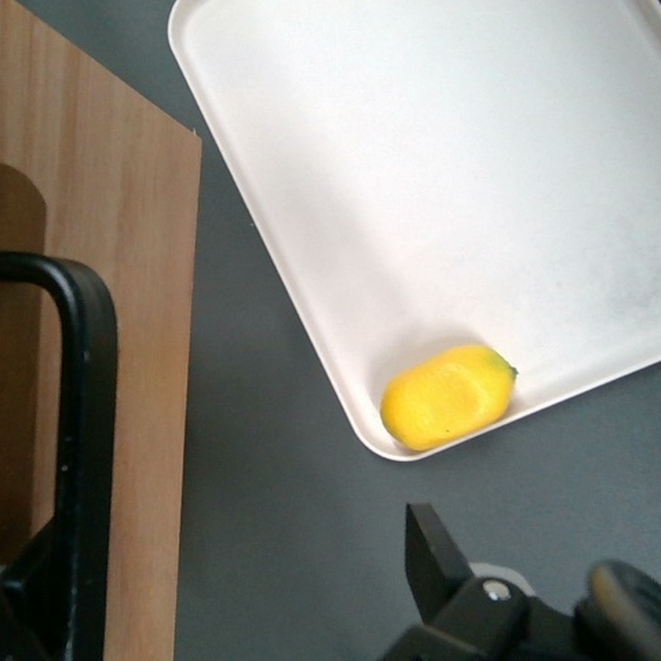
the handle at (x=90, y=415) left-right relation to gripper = left
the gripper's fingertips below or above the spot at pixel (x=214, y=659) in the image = above
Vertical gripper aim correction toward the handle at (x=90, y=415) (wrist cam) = up
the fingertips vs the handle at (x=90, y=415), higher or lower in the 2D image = lower
